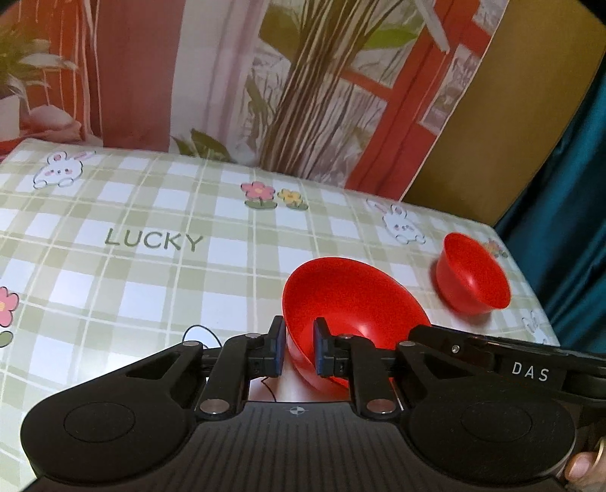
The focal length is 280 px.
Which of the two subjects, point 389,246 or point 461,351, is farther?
point 389,246

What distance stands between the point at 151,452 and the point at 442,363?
0.085m

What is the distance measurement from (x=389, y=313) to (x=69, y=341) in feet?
0.825

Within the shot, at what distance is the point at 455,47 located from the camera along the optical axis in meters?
0.264

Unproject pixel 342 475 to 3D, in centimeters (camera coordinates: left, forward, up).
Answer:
(-0.8, 3.9, -3.9)

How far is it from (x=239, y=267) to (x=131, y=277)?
0.319 feet

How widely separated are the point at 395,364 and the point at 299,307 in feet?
0.398

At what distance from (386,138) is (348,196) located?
0.110 m

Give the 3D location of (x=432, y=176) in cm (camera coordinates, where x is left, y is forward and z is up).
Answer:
(-24.7, 46.7, 14.8)

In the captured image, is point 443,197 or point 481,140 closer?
point 481,140

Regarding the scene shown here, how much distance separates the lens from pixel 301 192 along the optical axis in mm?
360

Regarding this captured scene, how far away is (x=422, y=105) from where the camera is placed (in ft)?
1.123

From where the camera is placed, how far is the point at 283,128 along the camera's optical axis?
14.61 inches

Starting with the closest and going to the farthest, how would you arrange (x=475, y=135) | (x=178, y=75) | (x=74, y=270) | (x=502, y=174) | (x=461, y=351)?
(x=461, y=351), (x=74, y=270), (x=178, y=75), (x=475, y=135), (x=502, y=174)

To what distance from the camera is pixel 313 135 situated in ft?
1.255

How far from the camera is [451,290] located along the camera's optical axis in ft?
0.932

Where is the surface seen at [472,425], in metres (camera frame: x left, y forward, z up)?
(-0.038, 0.046, -0.037)

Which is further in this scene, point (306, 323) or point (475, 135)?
point (475, 135)

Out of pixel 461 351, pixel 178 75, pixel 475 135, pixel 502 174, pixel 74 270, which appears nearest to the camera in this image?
pixel 461 351

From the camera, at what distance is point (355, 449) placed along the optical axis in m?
0.046

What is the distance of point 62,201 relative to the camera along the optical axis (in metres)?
0.219

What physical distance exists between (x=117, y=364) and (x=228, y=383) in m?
0.143

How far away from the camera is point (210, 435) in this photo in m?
0.049
